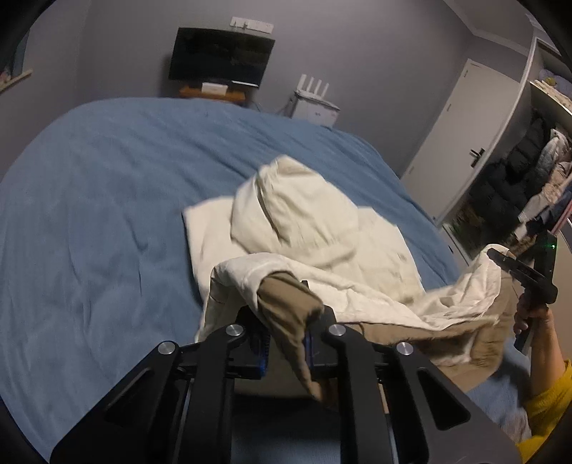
Query: Which is more close to camera, the spot at pixel column 474, row 237 or the spot at pixel column 144, row 196?
Result: The spot at pixel column 144, row 196 is closer to the camera.
Query: I'd like the distance from the camera to the spot at pixel column 206, row 225.
Result: Roughly 0.36m from the viewpoint.
Query: camera to the spot at pixel column 265, row 77 distance pls
Result: The spot at pixel column 265, row 77 sits about 1.35m away.
Query: What's the range from the camera to the spot at pixel column 304, row 102?
Result: It's about 1.47m away.
Query: Of the spot at pixel column 472, row 206 and the spot at pixel column 368, row 99, which sits deeper in the scene?
Result: The spot at pixel column 368, row 99, by depth.
Query: Can you estimate how far the spot at pixel column 474, row 237 is from the spot at pixel column 206, row 225?
Result: roughly 1.89m
